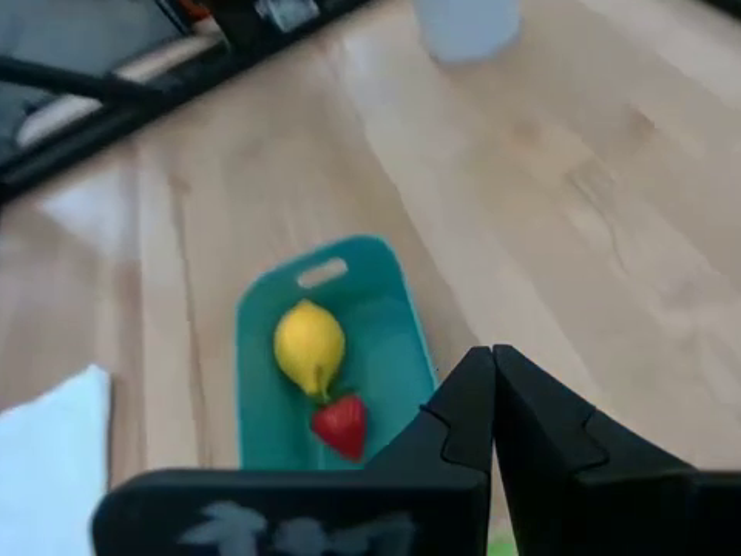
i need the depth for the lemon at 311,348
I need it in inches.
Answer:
11.6 in
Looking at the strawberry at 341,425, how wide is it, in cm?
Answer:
2.9 cm
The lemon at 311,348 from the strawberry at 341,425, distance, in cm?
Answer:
5.0 cm
